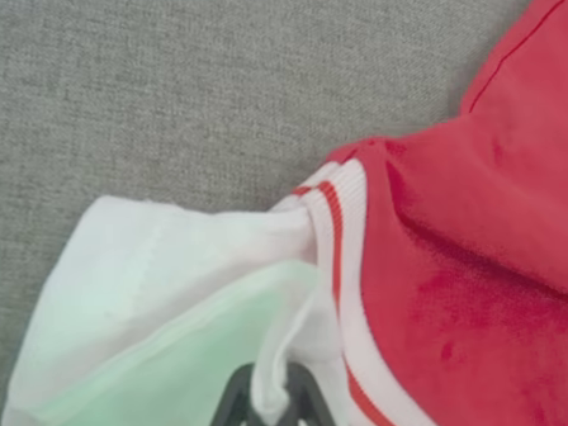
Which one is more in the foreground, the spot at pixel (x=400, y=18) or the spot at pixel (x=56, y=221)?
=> the spot at pixel (x=56, y=221)
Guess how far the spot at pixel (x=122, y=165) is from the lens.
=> 14.2 cm
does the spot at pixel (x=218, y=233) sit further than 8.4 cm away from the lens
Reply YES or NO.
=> YES
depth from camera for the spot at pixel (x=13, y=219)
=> 12.9 cm
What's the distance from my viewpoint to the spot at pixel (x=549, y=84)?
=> 19.1 cm
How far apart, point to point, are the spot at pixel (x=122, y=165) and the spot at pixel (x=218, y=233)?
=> 3.7 cm
